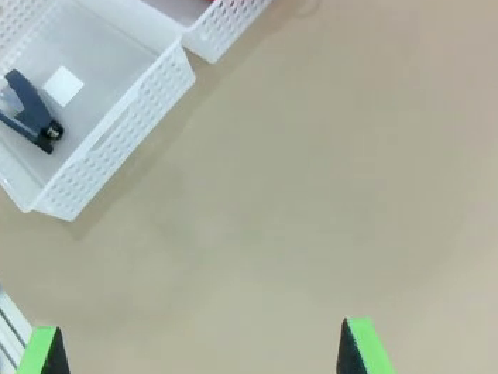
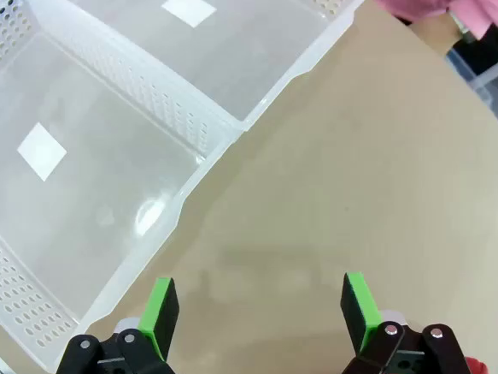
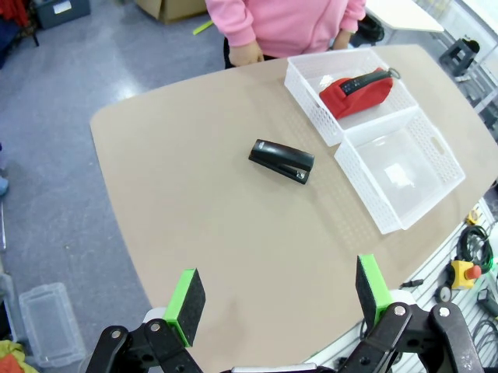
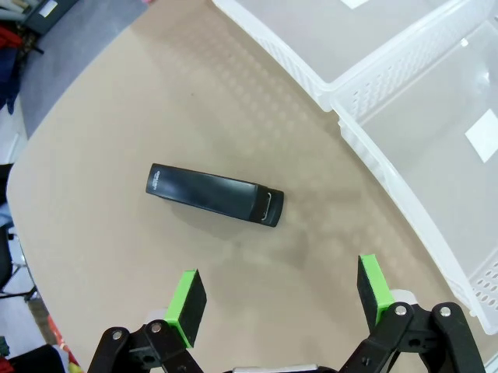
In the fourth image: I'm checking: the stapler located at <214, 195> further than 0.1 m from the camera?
yes
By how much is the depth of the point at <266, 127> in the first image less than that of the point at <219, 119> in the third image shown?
0.093 m
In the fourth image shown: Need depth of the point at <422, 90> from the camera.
~0.225 m
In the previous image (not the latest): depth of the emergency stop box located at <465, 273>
~0.607 m
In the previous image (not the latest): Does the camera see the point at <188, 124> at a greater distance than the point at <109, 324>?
no
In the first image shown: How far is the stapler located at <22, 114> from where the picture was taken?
~0.518 m
